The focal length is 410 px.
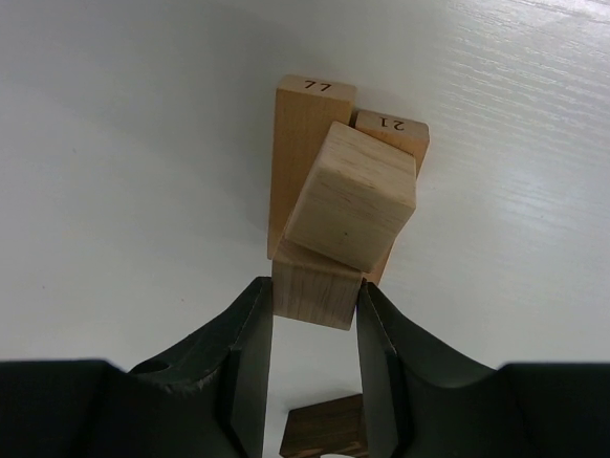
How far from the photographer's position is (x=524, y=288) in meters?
0.173

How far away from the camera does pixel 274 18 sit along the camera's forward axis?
0.128 meters

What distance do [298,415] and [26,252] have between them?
187mm

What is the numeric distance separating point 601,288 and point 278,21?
16.4cm

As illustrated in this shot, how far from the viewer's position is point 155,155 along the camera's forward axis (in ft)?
0.554

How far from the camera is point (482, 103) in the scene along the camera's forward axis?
0.427 feet

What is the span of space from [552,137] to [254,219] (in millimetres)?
117

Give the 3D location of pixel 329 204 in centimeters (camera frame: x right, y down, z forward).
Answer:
(0.7, -0.7, 11.4)

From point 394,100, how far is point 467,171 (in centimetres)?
3.8

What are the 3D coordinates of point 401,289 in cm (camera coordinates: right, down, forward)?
(4.5, 2.8, 18.8)

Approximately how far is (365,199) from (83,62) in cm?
11.6

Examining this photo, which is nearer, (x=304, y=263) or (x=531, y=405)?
(x=531, y=405)

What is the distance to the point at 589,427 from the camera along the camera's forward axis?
30 mm

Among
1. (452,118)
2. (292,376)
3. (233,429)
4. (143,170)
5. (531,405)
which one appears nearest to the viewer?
(531,405)

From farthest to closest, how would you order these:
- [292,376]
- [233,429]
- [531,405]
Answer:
1. [292,376]
2. [233,429]
3. [531,405]

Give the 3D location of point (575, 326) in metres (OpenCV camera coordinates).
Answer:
(0.123, 0.044, 0.181)

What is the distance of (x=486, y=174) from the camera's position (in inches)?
5.70

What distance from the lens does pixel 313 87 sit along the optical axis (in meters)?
0.133

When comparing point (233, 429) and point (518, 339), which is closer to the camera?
point (233, 429)

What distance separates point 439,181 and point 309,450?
18.4 centimetres

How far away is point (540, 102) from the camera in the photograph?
0.126m

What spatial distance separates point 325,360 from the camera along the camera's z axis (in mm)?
233

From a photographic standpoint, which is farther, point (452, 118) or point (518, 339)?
point (518, 339)
